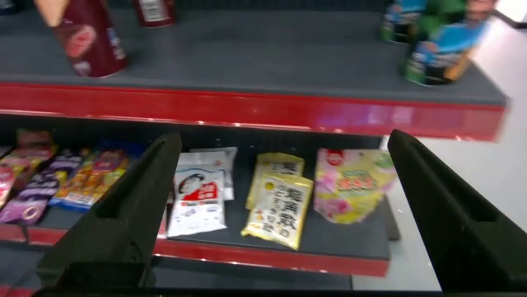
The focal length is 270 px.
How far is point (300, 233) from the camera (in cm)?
64.5
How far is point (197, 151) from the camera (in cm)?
77.6
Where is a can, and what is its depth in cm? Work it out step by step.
Location: (77, 17)
Edge pixels: (61, 43), (109, 19)
Size in pixels = √((109 - 61)² + (43 - 19)²) = 54 px
Real size ≈ 6.1 cm
Distance from the camera = focal length · real size / size in pixels = 270 · 6.1 / 54 = 30.5 cm
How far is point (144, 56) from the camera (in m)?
0.395
